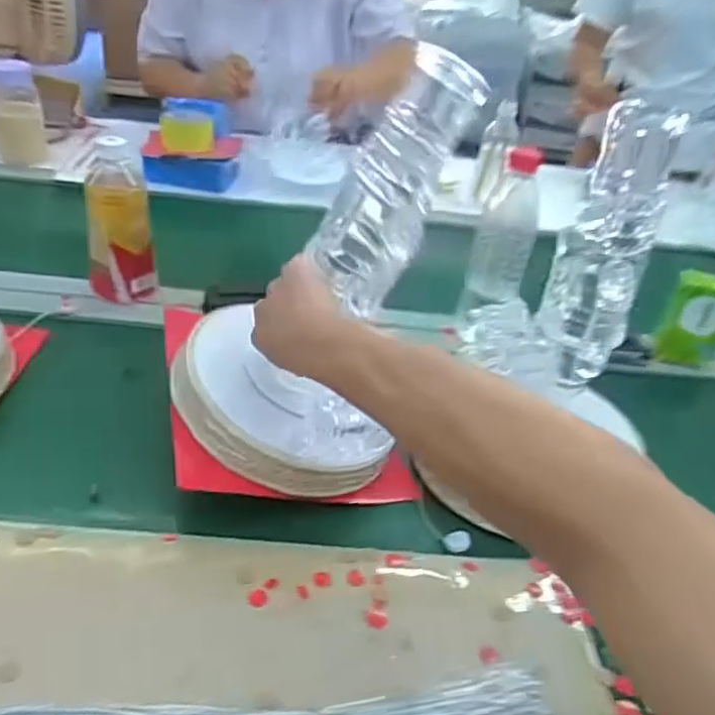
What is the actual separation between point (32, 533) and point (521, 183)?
23.01 inches

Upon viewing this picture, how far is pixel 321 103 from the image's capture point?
43.94 inches

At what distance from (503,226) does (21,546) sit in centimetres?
57.0

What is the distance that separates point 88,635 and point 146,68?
4.057 ft

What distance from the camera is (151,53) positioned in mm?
1430

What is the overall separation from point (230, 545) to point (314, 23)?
1170mm

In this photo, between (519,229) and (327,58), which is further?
(327,58)

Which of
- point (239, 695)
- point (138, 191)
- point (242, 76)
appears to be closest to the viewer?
point (239, 695)

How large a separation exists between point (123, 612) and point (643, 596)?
1.219ft

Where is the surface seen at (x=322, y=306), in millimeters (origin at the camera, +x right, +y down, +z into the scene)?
(-23, -34, 450)

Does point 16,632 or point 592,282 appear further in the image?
point 592,282

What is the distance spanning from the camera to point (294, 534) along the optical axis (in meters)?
0.619

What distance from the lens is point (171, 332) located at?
647 mm

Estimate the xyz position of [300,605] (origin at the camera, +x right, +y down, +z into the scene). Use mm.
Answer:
(-42, 183, 496)

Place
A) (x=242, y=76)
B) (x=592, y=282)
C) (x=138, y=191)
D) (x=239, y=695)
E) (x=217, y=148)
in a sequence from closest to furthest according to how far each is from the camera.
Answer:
(x=239, y=695)
(x=592, y=282)
(x=138, y=191)
(x=217, y=148)
(x=242, y=76)

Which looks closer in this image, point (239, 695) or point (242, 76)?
point (239, 695)

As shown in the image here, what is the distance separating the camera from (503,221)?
761 millimetres

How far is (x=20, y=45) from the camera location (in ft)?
3.748

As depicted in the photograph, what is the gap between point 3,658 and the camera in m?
0.436

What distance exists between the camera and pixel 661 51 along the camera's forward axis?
1.372m

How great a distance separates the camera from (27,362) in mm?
703

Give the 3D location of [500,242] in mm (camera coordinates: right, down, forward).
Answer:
(165, -132, 779)

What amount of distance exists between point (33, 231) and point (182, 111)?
1.295ft
